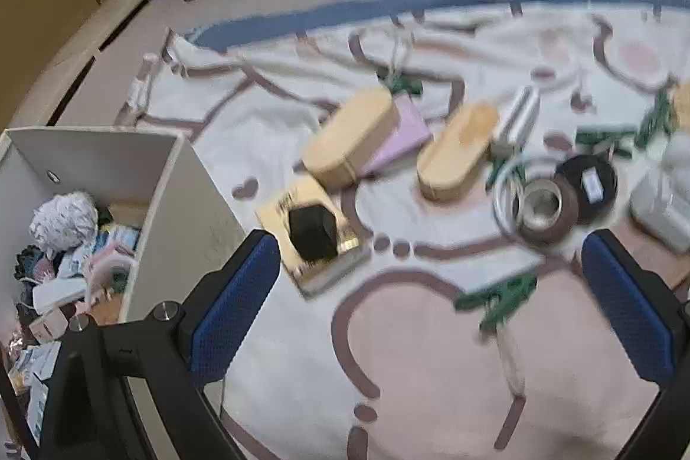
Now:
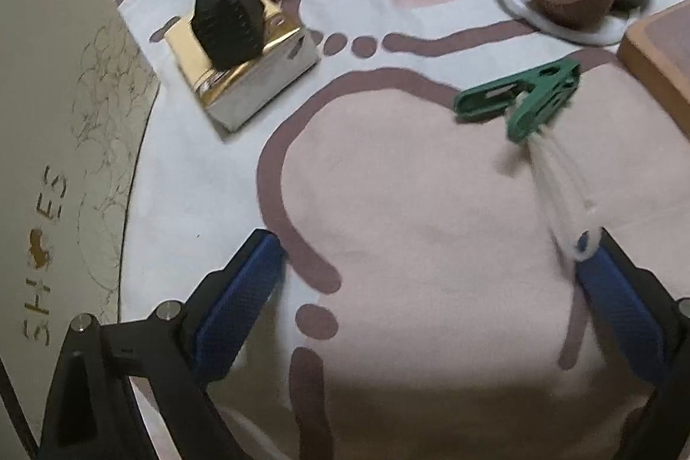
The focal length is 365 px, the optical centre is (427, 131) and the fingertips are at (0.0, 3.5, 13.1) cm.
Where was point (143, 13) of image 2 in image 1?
[223, 164]
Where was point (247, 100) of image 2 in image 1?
[324, 278]
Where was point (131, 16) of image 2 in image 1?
[213, 164]
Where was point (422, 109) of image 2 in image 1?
[436, 300]
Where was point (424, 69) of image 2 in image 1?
[439, 272]
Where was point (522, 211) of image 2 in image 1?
[489, 365]
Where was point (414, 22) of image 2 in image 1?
[435, 232]
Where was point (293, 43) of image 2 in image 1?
[356, 250]
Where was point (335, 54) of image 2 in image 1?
[382, 252]
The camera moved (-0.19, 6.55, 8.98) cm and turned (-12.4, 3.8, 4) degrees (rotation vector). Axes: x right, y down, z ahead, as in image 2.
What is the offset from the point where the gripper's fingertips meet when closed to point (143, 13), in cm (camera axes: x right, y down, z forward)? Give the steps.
Match in image 1: (223, 164)
Lens distortion: too large to triangulate
Estimated depth: about 19.5 cm
Right of the camera: about -20.7 cm
Down from the camera: about -8.6 cm
From the fingertips = (right, down, depth) - fingertips = (-20.7, -8.6, 19.5) - (0.0, 3.5, 13.1) = (-20.7, -12.1, 6.4) cm
Would the fingertips close on that exact spot? no
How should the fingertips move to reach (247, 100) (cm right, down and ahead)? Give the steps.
Match in image 1: (324, 278)
Lens distortion: too large to triangulate
Estimated depth: about 13.7 cm
Right of the camera: about -7.5 cm
Down from the camera: about -1.3 cm
From the fingertips = (right, down, depth) - fingertips = (-7.5, -1.3, 13.7) - (0.0, 3.5, 13.1) = (-7.5, -4.8, 0.6) cm
Would the fingertips close on that exact spot? no
